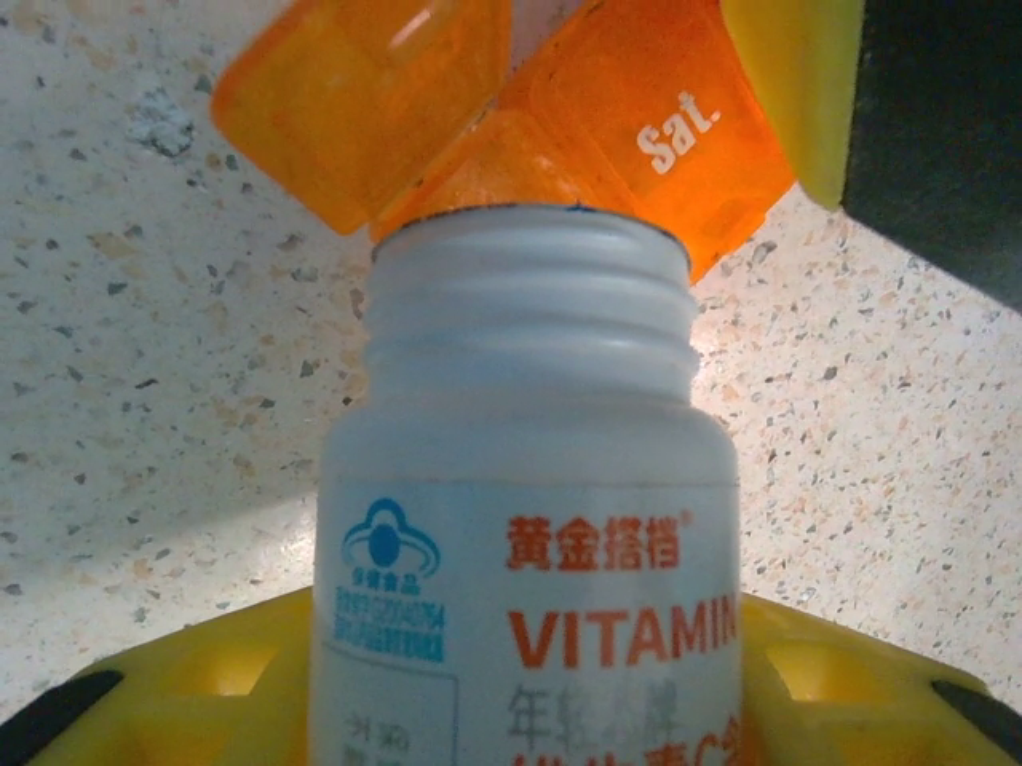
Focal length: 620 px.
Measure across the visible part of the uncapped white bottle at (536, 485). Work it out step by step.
True size ≈ 4.1 cm
Edge pixels: (321, 485), (736, 485)
Size in pixels = 736 - 321 = 415 px
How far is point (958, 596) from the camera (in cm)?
18.6
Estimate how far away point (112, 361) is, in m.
0.093
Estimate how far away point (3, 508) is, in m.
0.095
